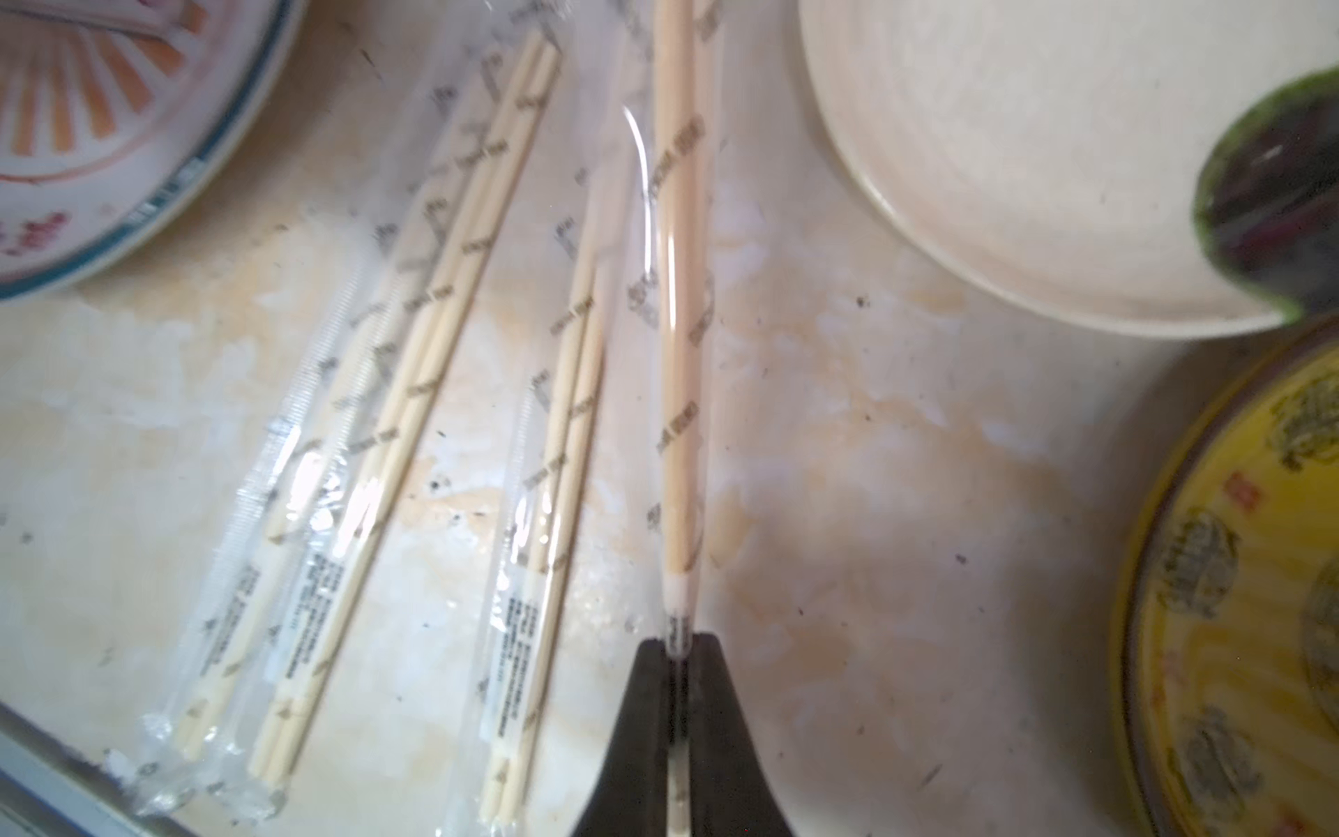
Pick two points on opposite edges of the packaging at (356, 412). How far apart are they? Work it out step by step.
True size ~ 3.9 cm
Edges: (291, 388), (418, 436)
Size in pixels = sqrt((418 - 291)**2 + (436 - 388)**2) = 136 px
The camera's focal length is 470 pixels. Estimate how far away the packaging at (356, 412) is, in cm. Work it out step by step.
Distance = focal length * true size / size in pixels = 470 * 3.9 / 136 = 13.5 cm
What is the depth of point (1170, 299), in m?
0.103
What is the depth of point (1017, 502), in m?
0.118
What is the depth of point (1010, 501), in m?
0.118
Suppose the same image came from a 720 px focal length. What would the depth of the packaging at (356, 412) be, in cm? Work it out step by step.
Distance = focal length * true size / size in pixels = 720 * 3.9 / 136 = 20.6 cm
